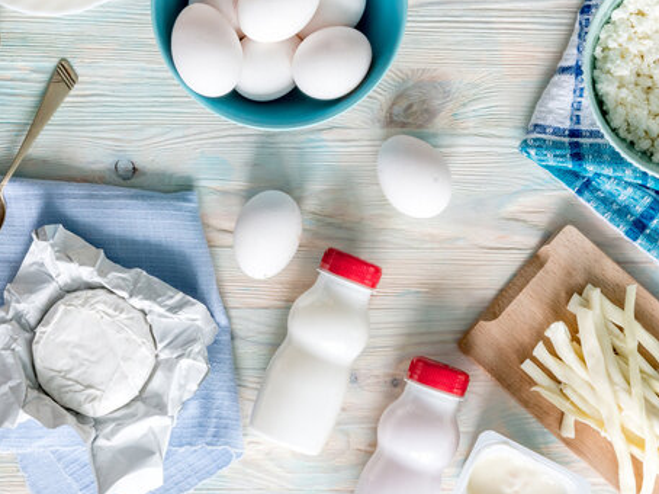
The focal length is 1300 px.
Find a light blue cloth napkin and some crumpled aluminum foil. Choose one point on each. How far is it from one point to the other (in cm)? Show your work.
Light blue cloth napkin: at (129, 246), depth ≈ 88.2 cm
Crumpled aluminum foil: at (128, 424), depth ≈ 85.0 cm
Offset across the image ≈ 11.4 cm
Depth offset = 88.2 - 85.0 = 3.2 cm
Total distance = sqrt(offset across the image^2 + depth offset^2) = sqrt(11.4^2 + 3.2^2) = 11.8 cm
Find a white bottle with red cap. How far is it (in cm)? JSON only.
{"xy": [317, 355], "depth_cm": 85.2}
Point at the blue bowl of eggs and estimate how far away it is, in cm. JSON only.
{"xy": [279, 3], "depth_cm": 77.3}
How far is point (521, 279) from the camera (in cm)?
88.9
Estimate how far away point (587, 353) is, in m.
0.855
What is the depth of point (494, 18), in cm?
88.4
